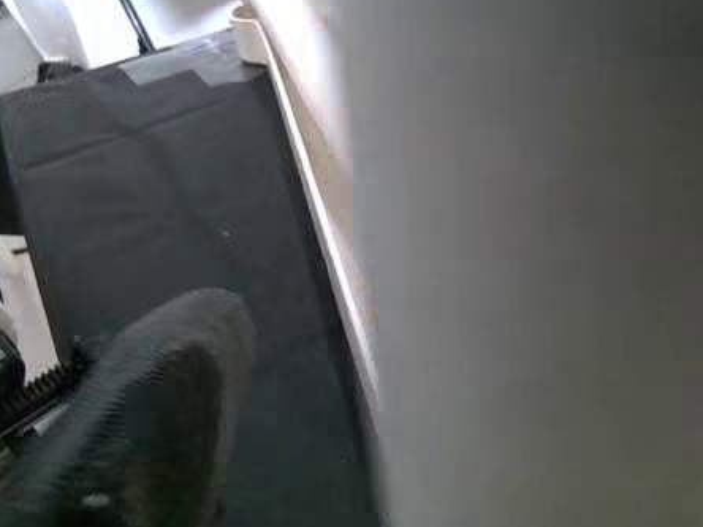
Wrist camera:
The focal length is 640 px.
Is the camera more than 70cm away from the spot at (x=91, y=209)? No
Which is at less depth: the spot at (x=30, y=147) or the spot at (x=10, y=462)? The spot at (x=10, y=462)
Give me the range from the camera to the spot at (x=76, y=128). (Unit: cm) 48.1cm
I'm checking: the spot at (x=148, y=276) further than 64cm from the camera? No
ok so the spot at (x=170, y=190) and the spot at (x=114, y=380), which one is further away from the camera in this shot The spot at (x=170, y=190)
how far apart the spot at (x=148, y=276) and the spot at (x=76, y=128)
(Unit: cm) 18.9cm
